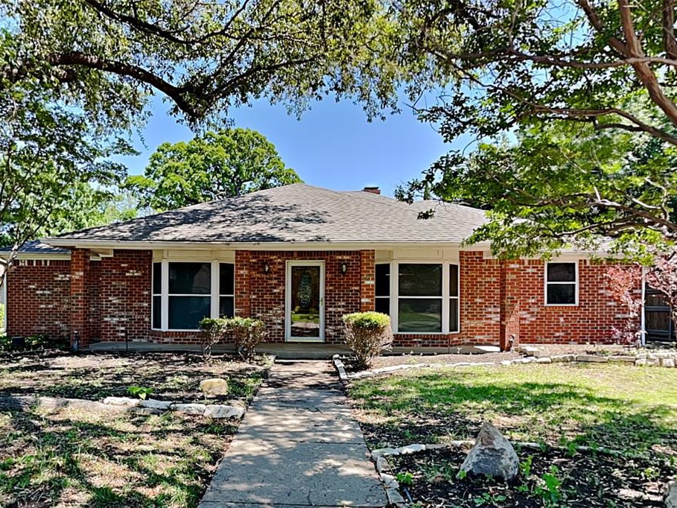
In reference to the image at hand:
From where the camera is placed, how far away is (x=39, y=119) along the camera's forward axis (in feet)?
34.4

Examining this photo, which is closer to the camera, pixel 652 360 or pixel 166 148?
pixel 652 360

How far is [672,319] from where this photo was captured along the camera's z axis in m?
11.8

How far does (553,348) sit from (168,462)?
9929 mm

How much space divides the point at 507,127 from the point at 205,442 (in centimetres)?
503

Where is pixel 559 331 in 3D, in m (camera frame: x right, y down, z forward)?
(5.89, 2.07, 12.72)

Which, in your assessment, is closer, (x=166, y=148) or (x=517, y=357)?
(x=517, y=357)

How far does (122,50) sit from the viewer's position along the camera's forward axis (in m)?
9.71

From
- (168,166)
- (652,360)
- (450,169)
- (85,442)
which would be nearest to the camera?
(85,442)

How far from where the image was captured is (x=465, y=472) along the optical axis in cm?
408

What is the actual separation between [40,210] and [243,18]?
26.2 feet

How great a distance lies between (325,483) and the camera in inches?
160

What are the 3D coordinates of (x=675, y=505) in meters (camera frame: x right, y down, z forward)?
(2.43, 1.82, 3.46)

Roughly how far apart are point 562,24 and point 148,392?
712cm

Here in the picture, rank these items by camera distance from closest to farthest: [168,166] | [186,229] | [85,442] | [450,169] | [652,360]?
1. [85,442]
2. [450,169]
3. [652,360]
4. [186,229]
5. [168,166]

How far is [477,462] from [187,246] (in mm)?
8876

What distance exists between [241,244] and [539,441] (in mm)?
7901

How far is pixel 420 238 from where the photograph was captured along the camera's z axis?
11299mm

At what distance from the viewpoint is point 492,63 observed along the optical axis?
556 centimetres

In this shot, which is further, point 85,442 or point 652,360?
point 652,360

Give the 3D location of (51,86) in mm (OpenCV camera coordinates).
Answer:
(-4700, -2745, 7804)

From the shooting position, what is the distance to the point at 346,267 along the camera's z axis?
40.3 ft

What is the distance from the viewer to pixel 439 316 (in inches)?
478
